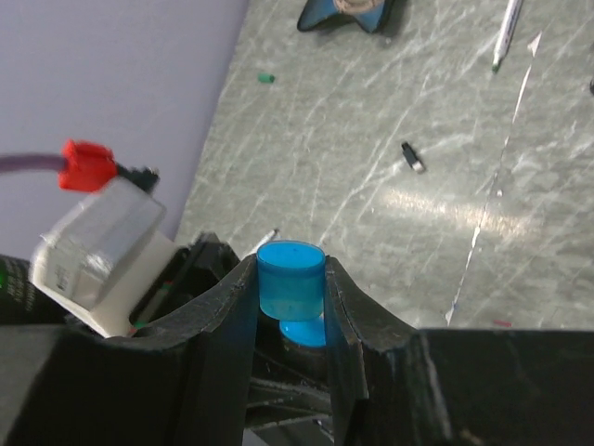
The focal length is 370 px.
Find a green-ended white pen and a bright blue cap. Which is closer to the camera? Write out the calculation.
Green-ended white pen: at (510, 19), depth: about 39.6 cm
Bright blue cap: at (291, 267), depth: about 13.3 cm
Depths: 13.3 < 39.6
Closer: bright blue cap
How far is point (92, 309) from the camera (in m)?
0.154
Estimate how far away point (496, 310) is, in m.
0.358
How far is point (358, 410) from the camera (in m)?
0.062
